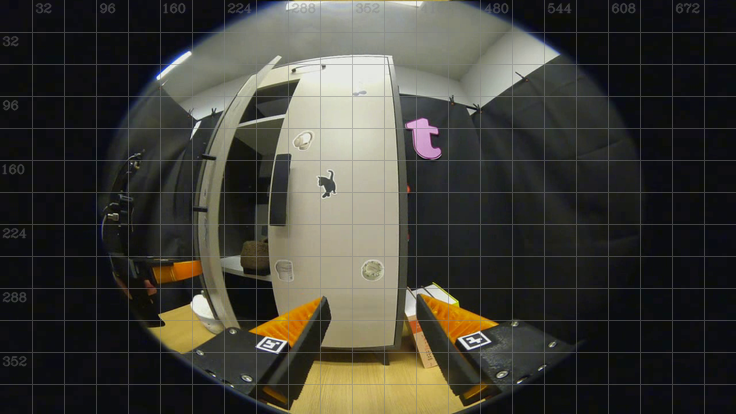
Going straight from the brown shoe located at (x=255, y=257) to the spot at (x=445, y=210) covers 80.7 centimeters.
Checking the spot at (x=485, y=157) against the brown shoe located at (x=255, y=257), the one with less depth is the brown shoe located at (x=255, y=257).
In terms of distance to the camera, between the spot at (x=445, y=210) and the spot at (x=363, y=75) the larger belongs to the spot at (x=445, y=210).
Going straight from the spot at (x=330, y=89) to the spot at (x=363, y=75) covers 11.6 centimeters.
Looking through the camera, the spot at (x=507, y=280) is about 67.8 centimeters away.
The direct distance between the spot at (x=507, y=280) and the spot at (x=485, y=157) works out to 79.8 centimeters.
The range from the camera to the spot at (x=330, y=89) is 36.5 centimeters.
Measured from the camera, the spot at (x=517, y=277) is 62.7 centimeters away.
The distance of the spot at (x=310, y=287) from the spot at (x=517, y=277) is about 91.7 centimeters.
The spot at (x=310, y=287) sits 30.9 centimeters from the camera.
